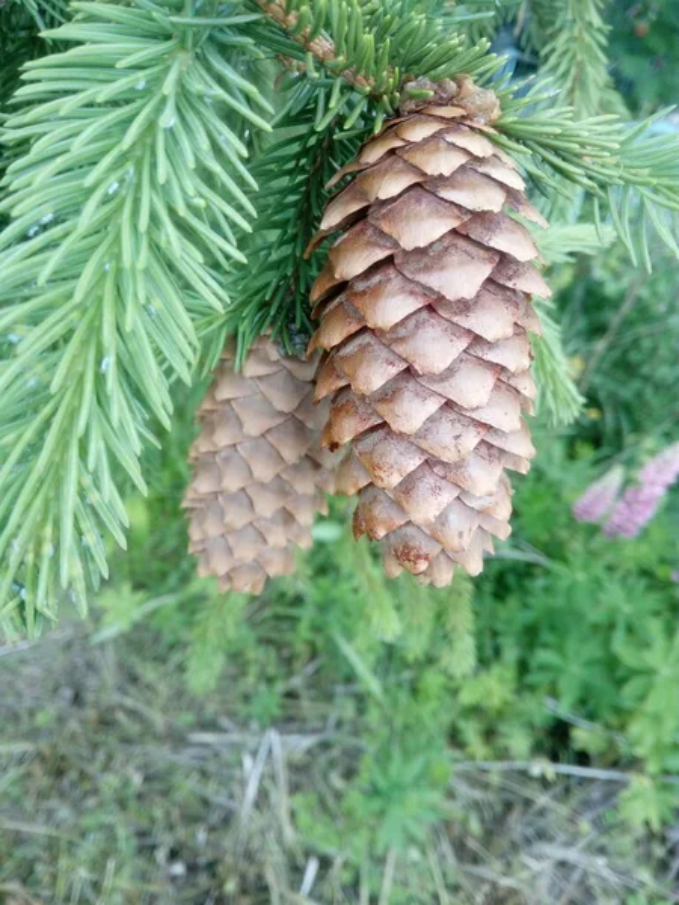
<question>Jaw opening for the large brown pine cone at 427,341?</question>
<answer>4 cm.</answer>
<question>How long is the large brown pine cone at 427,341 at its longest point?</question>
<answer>9 cm.</answer>
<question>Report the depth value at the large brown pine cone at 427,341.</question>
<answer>19 cm.</answer>
